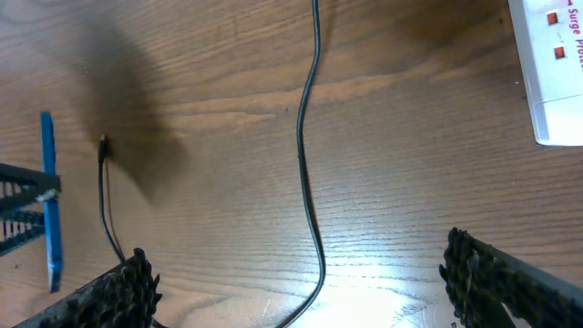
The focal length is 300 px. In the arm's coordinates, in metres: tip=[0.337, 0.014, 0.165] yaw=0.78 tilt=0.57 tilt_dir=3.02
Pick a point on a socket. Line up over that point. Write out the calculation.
Socket: at (548, 64)
Spot straight below the gripper: (363, 205)
Error right in the picture ≈ 0.119 m
Error up in the picture ≈ 0.099 m
Picture right, in the arm's axes = (cos(yaw), sin(yaw)) = (cos(0.78), sin(0.78)) = (0.711, 0.703)
Picture up, in the arm's axes = (-sin(yaw), cos(yaw)) = (-0.703, 0.711)
Move = error right * picture right + error up * picture up = 0.119 * (0.711, 0.703) + 0.099 * (-0.703, 0.711) = (0.015, 0.154) m
Goal = tip + move = (0.337, 0.014) + (0.015, 0.154) = (0.352, 0.168) m
Distance to move = sqrt(0.015^2 + 0.154^2) = 0.155 m
Lined up to begin with (within 0.02 m)? 0.155 >= 0.02, so no
